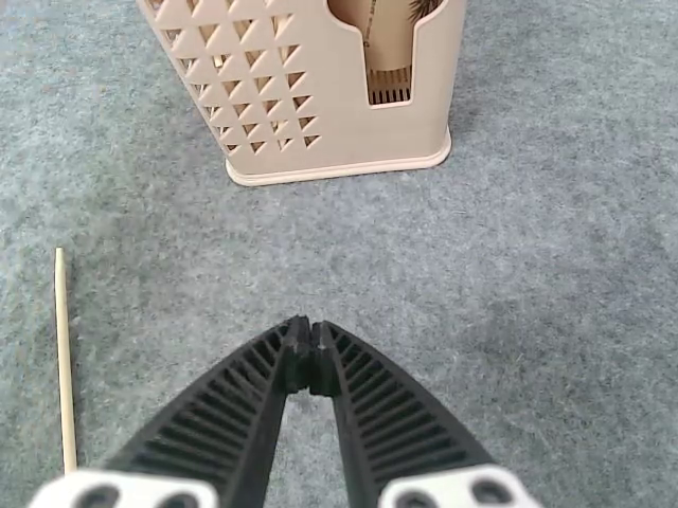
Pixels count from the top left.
the surface at (244, 310) vs the surface at (61, 165) farther: The surface at (61, 165).
the surface at (550, 237) vs the surface at (571, 470) farther: The surface at (550, 237).
the surface at (515, 217) vs the surface at (513, 451) farther: The surface at (515, 217).
the surface at (411, 77) z-depth: 24.2 centimetres.
Euclidean distance the surface at (411, 77) to the surface at (513, 451): 18.7 centimetres.
